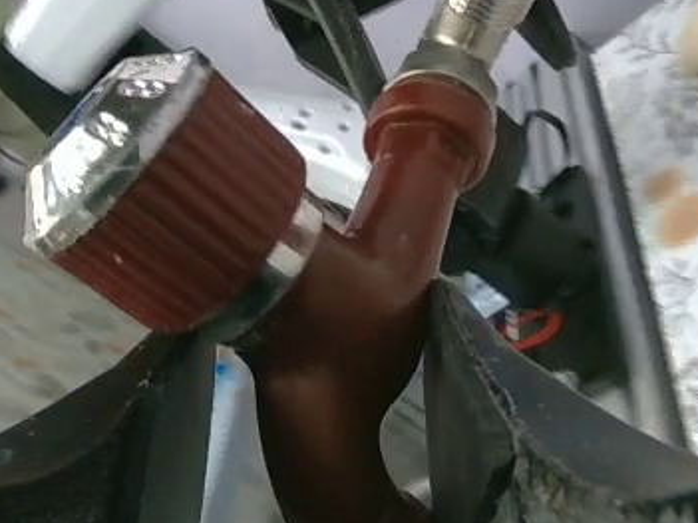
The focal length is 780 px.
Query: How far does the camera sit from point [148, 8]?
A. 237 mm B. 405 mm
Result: B
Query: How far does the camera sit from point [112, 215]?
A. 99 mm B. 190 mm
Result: A
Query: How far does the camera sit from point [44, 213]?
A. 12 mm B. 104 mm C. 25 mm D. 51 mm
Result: B
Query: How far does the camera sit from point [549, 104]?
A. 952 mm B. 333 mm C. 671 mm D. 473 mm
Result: C
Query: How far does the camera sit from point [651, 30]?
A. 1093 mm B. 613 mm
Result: B
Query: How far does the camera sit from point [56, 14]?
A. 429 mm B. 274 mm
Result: A
